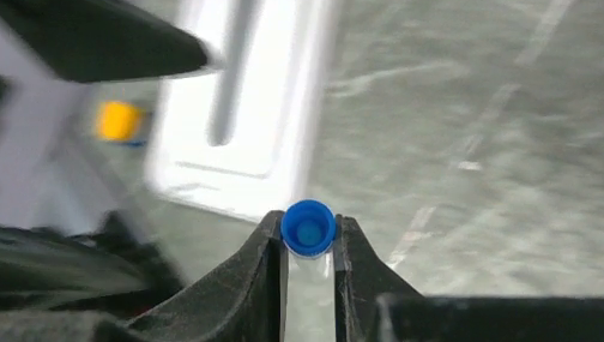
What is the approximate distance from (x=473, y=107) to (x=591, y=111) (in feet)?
0.256

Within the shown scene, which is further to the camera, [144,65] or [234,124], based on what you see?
[234,124]

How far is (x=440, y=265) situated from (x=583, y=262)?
0.309 ft

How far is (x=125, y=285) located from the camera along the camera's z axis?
153 millimetres

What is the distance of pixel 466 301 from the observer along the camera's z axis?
1.38 inches

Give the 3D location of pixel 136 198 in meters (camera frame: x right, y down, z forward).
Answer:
(-0.191, 0.031, 0.615)

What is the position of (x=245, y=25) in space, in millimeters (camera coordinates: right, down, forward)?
(-56, -146, 523)

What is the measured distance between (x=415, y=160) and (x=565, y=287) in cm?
13.6

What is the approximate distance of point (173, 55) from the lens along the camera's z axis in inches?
7.70

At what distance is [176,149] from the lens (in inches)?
22.23

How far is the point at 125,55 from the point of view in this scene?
0.199 m

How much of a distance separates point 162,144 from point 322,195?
22.7cm

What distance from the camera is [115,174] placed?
2.139ft

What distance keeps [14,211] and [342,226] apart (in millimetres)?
779

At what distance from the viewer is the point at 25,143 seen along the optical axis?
2.425 ft

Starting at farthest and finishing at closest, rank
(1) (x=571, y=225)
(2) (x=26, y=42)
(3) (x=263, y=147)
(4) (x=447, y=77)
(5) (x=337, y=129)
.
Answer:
(3) (x=263, y=147)
(5) (x=337, y=129)
(4) (x=447, y=77)
(1) (x=571, y=225)
(2) (x=26, y=42)

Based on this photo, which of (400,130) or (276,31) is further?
(276,31)

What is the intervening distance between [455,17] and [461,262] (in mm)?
183

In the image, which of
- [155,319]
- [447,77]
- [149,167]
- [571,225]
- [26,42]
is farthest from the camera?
[149,167]

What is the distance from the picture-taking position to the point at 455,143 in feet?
1.216

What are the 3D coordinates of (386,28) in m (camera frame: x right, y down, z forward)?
(0.071, -0.119, 0.426)

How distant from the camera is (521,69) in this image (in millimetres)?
347

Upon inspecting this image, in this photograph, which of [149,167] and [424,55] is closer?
[424,55]
